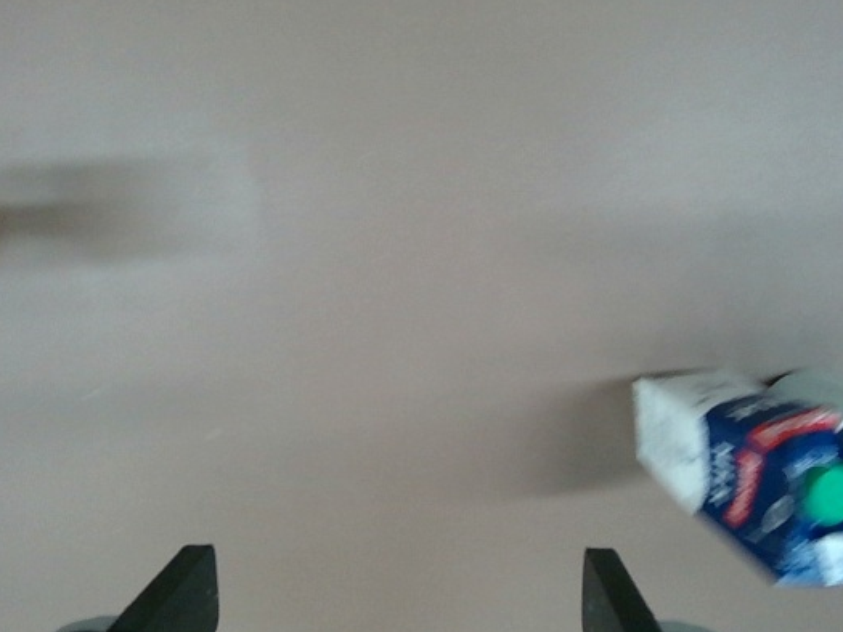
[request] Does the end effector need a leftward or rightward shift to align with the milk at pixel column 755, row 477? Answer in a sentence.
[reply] Relative to the gripper, the milk at pixel column 755, row 477 is on the right.
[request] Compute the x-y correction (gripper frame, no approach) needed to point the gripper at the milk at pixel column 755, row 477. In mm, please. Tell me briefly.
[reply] Shift 198 millimeters right and 31 millimeters down.
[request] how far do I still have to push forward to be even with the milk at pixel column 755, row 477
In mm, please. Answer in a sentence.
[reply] Ignoring sideways offset, the milk at pixel column 755, row 477 is ahead of the fingertips along the tool axis by 201 millimeters.
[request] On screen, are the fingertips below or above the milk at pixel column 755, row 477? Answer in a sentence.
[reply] The fingertips appear below the milk at pixel column 755, row 477 in the picture.
